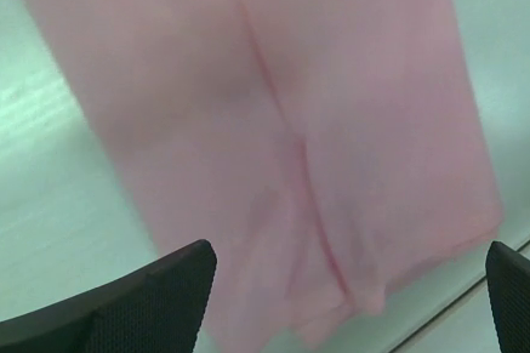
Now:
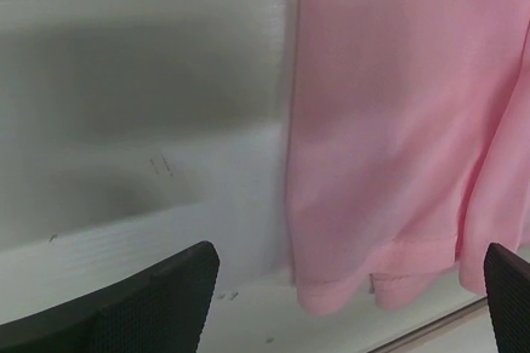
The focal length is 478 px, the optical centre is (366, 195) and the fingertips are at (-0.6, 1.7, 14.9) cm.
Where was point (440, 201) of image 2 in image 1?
[303, 261]
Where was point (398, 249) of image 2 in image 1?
[292, 305]
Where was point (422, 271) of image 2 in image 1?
[320, 313]
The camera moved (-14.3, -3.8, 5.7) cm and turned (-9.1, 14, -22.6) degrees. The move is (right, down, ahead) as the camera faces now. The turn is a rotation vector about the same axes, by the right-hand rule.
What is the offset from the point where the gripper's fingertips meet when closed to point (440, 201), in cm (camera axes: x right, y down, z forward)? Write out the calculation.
In image 1: (303, 261)
Lens distortion: small
Corrected for the turn = (303, 261) rotated by (9.1, -14, 22.6) degrees = (174, 133)
Shift in x = 174 - 440 = -266 px
Pixels from centre = 174 - 366 = -192 px
Depth = (focal length * move right - pixels from centre * move ahead) / shift = (478 * (-14.3) - (-192) * 5.7) / (-266) = (-6835.4 - (-1094.4)) / (-266) = -5741 / (-266) = 21.6 cm
Right of the camera = (x - centre x) * depth / focal length = (440 - 366) * 21.6 / 478 = 3.3 cm
Down from the camera = (y - centre y) * depth / focal length = (201 - 195) * 21.6 / 478 = 0.3 cm
From the fingertips = (right, down, depth) - fingertips = (3.3, 0.3, 21.6) - (-0.6, 1.7, 14.9) = (3.9, -1.4, 6.7) cm
Would the fingertips close on that exact spot? no
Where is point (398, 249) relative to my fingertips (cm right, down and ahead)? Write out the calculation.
In image 1: (292, 305)
Lens distortion: small
Corrected for the turn = (292, 305) rotated by (9.1, -14, 22.6) degrees = (146, 172)
Shift in x = 146 - 398 = -252 px
Pixels from centre = 146 - 366 = -220 px
Depth = (focal length * move right - pixels from centre * move ahead) / shift = (478 * (-14.3) - (-220) * 5.7) / (-252) = (-6835.4 - (-1254)) / (-252) = -5581.4 / (-252) = 22.1 cm
Right of the camera = (x - centre x) * depth / focal length = (398 - 366) * 22.1 / 478 = 1.5 cm
Down from the camera = (y - centre y) * depth / focal length = (249 - 195) * 22.1 / 478 = 2.5 cm
From the fingertips = (right, down, depth) - fingertips = (1.5, 2.5, 22.1) - (-0.6, 1.7, 14.9) = (2.1, 0.8, 7.2) cm
Would the fingertips close on that exact spot? no
